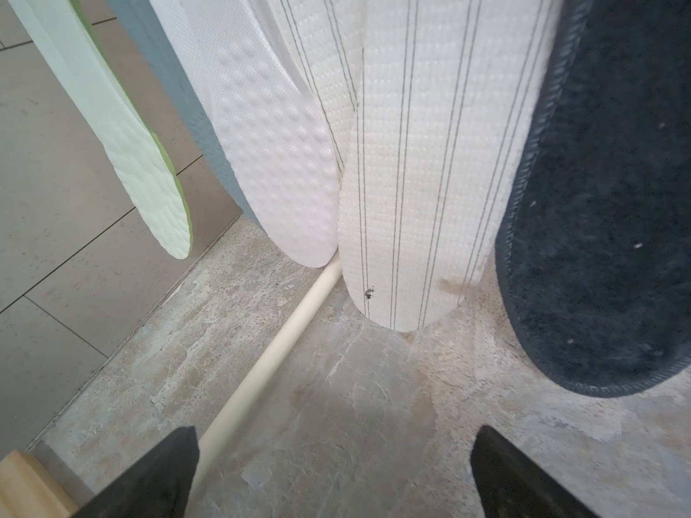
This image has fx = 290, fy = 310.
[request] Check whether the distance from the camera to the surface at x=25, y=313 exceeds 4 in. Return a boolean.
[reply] True
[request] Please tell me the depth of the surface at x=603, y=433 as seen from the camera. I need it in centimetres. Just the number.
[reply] 14.5
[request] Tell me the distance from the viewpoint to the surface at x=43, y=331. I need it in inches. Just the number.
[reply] 8.4
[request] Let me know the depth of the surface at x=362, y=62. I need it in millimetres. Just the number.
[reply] 92
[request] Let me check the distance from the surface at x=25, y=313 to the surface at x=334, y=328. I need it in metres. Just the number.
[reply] 0.228
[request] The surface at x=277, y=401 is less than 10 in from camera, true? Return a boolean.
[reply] True
